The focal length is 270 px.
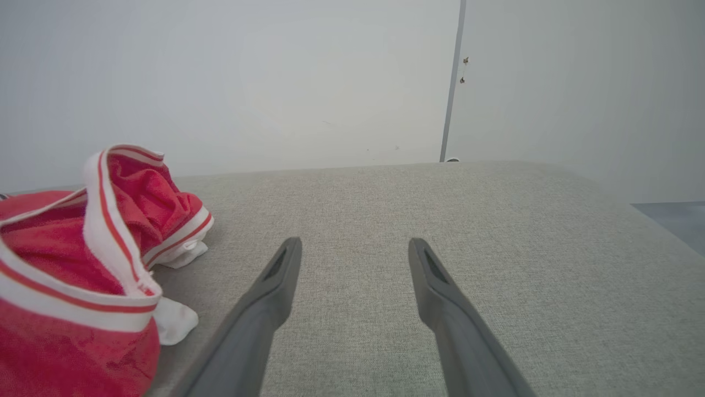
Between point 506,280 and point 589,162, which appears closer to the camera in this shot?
point 506,280

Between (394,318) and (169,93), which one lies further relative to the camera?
(169,93)

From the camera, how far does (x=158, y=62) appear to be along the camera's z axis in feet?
1.590

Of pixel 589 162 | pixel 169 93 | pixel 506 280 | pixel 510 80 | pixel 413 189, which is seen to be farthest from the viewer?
pixel 589 162

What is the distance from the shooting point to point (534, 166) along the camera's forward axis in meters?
0.413

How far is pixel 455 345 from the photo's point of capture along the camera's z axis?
6.5cm

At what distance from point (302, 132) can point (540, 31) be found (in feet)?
1.688

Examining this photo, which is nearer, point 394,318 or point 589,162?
point 394,318

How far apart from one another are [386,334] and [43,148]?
807mm

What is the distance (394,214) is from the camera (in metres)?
0.289

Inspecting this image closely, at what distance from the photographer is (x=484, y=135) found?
65.0 centimetres

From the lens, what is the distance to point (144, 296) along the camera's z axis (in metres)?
0.129

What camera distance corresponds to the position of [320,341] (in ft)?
0.583

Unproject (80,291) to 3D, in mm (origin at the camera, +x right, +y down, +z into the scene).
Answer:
(-118, 41, 114)

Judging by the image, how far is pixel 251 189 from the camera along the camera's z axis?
0.352 meters

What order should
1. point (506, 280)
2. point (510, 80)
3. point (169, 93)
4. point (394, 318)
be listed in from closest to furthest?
point (394, 318), point (506, 280), point (169, 93), point (510, 80)

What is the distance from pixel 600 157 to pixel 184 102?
97.9 centimetres

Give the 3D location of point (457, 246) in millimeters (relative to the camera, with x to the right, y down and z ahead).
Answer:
(95, 44, 247)

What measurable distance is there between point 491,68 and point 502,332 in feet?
1.857

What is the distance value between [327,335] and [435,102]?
19.92 inches

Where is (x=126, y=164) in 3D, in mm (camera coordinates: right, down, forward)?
(-163, -24, 194)

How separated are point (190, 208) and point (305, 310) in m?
0.126

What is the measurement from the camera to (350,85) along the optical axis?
530 mm
